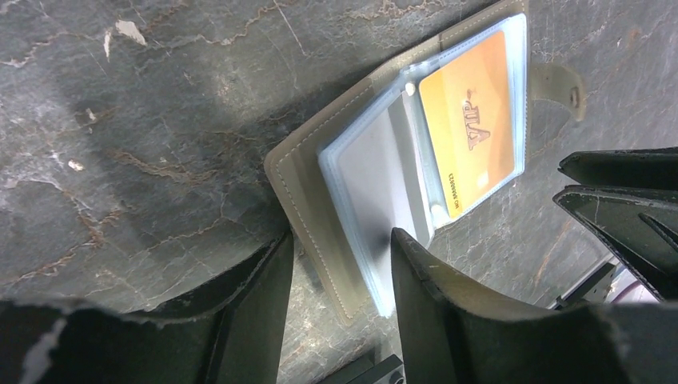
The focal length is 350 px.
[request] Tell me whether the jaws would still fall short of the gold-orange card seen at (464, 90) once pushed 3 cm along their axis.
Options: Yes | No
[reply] Yes
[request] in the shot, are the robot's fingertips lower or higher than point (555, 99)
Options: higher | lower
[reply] lower
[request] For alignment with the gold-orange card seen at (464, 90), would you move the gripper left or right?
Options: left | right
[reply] right
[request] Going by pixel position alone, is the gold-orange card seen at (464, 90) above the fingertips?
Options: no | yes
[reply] yes
